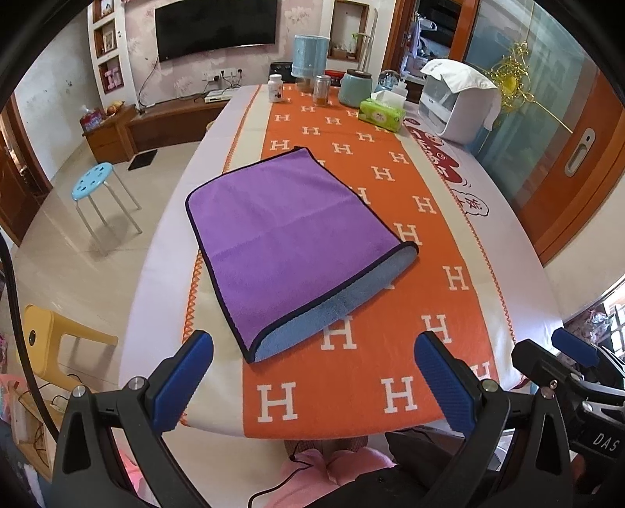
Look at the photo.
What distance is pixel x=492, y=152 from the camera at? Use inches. 27 inches
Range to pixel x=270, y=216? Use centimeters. 38 centimeters
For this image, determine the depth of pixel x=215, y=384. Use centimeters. 24 centimeters
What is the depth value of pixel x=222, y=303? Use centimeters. 30 centimeters
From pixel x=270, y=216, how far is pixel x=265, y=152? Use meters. 0.21 meters
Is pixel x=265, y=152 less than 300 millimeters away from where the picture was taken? no
